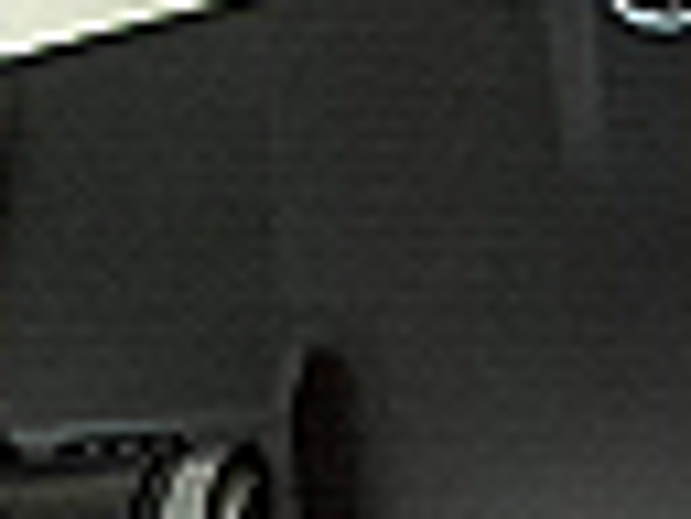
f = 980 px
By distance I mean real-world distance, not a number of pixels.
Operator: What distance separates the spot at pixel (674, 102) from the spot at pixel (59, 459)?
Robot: 28.9 cm
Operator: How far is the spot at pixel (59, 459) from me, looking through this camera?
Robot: 38.0 cm
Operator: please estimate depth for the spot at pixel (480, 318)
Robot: 41.6 cm
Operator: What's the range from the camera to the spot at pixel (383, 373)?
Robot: 41.6 cm
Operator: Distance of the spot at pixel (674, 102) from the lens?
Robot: 42.2 cm
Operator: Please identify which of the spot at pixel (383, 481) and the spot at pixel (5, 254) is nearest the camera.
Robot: The spot at pixel (383, 481)
